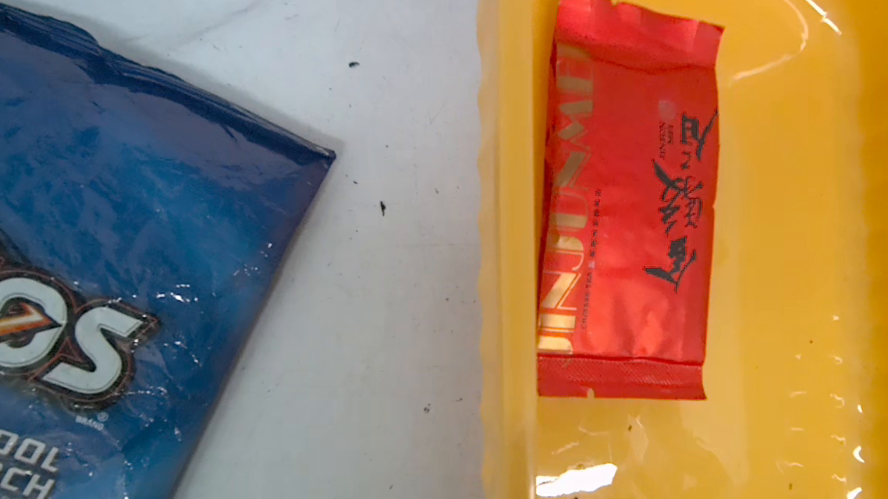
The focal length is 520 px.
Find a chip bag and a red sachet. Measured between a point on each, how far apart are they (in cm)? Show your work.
Chip bag: at (18, 221), depth: about 15.0 cm
Red sachet: at (632, 140), depth: about 15.6 cm
Gap across the image: about 17.9 cm
Depth gap = 15.6 - 15.0 = 0.6 cm
Straight-line distance = sqrt(gap across the image^2 + depth gap^2) = sqrt(17.9^2 + 0.6^2) = 17.9 cm
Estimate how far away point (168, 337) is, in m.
0.154
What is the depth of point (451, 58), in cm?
19.2
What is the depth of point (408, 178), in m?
0.183
